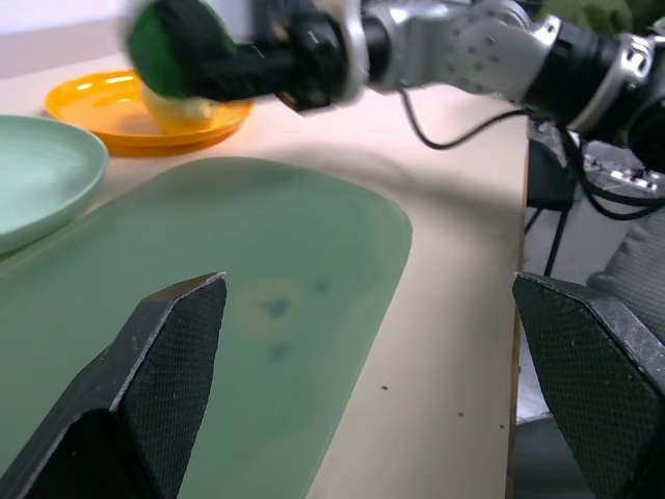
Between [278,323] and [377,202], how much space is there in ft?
0.504

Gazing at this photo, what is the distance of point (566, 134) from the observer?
1.040 ft

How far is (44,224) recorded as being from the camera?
0.245 m

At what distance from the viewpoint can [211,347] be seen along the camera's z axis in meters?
0.091

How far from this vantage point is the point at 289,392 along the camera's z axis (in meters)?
0.192

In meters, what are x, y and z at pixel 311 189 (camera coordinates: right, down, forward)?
(-0.018, -0.051, 0.342)

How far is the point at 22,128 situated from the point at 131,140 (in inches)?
3.52

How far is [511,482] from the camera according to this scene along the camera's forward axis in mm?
172

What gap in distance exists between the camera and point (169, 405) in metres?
0.069

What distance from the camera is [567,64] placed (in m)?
0.269

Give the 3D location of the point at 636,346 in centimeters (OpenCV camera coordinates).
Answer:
(4.8, 1.5, 6.5)

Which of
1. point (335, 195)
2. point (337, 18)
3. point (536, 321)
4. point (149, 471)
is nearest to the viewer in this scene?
point (149, 471)

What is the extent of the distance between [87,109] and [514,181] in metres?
0.439

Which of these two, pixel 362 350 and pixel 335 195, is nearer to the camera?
pixel 362 350

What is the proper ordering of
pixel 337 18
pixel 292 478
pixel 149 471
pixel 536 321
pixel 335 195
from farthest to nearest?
pixel 335 195 → pixel 337 18 → pixel 292 478 → pixel 536 321 → pixel 149 471

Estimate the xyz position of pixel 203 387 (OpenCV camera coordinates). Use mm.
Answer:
(-27, 28, 85)

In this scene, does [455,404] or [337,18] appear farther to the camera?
[337,18]

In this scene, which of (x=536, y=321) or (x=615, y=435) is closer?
(x=615, y=435)

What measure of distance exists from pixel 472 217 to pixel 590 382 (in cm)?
27.9

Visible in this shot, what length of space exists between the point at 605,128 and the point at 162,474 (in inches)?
13.11

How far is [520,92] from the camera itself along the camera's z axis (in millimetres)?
290

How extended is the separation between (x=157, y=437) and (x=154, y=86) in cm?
25.8

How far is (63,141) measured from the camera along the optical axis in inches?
13.49
